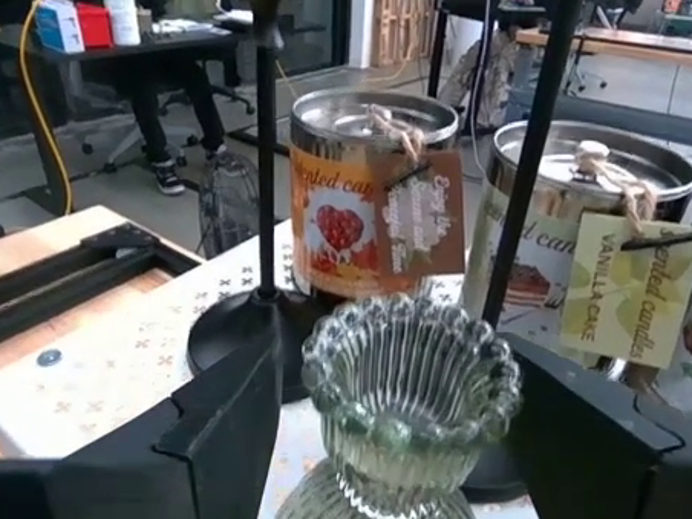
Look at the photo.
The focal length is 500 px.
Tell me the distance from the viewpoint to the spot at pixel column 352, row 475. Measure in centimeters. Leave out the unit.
8.7
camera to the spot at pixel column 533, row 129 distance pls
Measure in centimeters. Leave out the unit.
12.2
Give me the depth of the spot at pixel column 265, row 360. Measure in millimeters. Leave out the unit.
89
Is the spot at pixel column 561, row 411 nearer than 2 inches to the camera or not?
No
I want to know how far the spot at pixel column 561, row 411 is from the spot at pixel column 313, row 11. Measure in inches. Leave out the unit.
168.9
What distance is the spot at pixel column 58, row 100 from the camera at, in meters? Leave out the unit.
2.901
